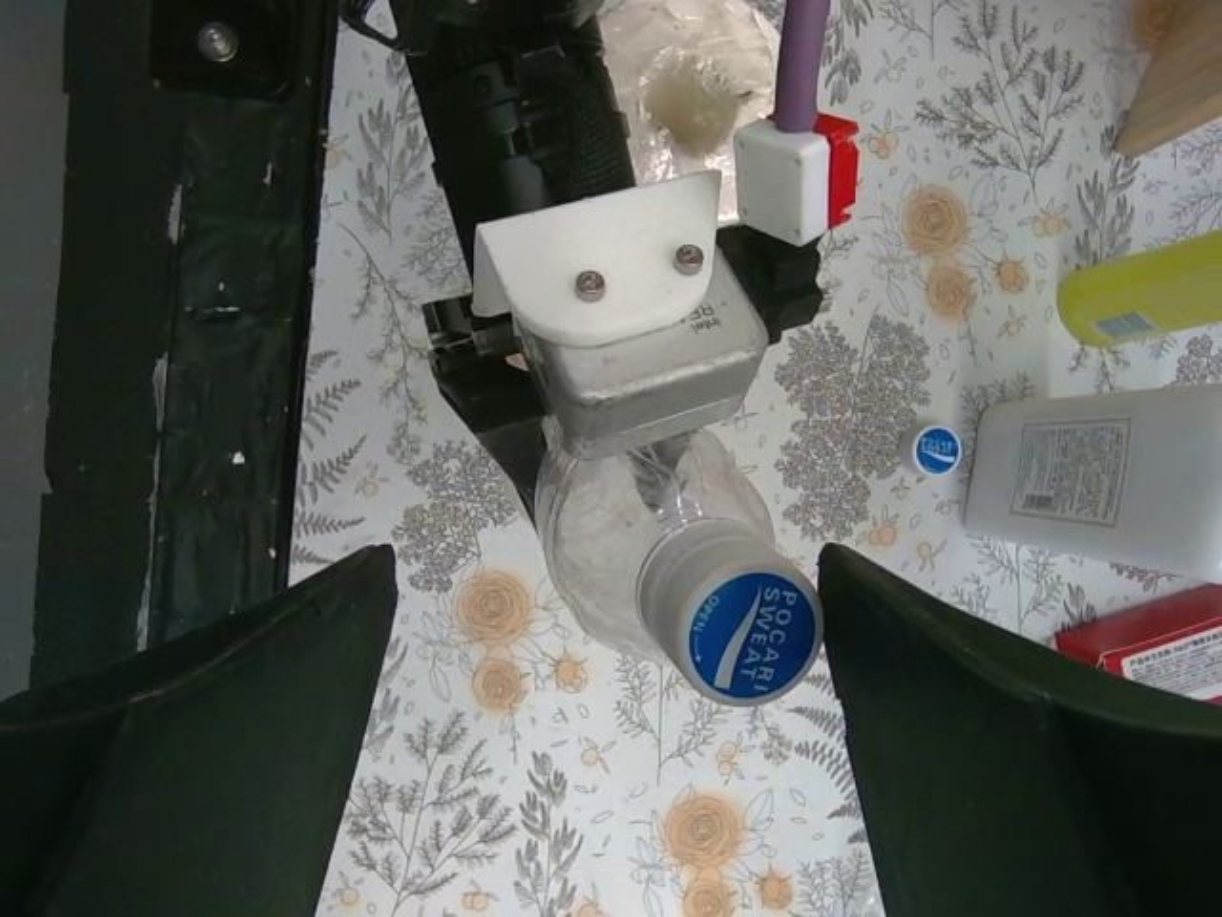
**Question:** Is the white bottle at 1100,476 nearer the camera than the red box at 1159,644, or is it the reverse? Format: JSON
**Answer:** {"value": "white bottle"}

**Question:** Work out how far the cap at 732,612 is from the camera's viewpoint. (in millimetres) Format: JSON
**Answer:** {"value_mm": 137}

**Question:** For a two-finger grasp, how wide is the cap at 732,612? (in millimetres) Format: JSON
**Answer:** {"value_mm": 38}

